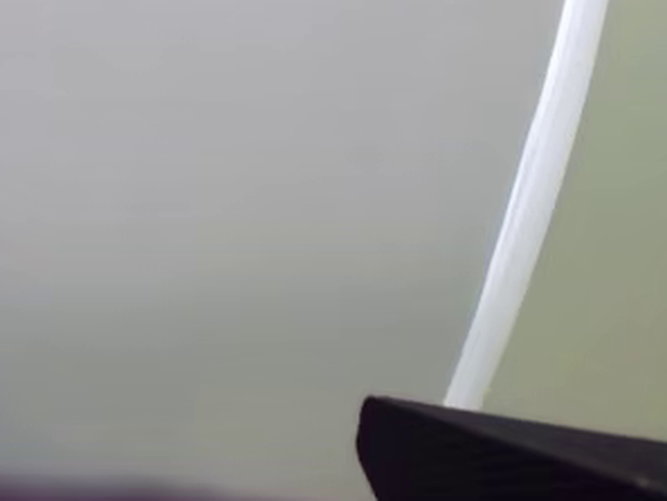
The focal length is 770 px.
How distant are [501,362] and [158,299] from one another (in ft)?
0.961

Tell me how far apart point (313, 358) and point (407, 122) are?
13.4cm

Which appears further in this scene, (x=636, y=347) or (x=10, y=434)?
(x=636, y=347)

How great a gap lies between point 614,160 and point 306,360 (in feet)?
0.981

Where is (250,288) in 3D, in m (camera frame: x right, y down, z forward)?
(-0.039, 0.018, 0.365)

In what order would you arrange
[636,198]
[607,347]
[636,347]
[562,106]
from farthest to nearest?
[636,347], [607,347], [636,198], [562,106]

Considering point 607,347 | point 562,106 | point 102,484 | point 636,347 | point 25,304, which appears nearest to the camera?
point 25,304

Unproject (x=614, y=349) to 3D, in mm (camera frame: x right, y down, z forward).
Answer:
(275, 94, 708)

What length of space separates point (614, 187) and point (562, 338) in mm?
124

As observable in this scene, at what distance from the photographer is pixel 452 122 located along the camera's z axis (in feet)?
1.410

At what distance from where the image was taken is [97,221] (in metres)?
0.292

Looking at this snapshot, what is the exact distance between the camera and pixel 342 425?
18.01 inches

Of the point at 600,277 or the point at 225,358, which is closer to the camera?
the point at 225,358

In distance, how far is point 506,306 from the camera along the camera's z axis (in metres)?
0.520

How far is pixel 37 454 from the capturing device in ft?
1.018

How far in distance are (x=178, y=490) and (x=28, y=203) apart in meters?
0.184

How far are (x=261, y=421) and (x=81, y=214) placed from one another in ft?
0.553

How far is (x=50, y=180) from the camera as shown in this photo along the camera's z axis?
272 mm

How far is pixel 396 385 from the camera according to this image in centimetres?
48.2

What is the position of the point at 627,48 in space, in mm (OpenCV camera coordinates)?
(219, -138, 516)

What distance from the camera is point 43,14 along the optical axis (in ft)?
0.807

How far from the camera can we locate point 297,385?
0.414 metres

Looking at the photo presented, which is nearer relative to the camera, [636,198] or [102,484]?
[102,484]
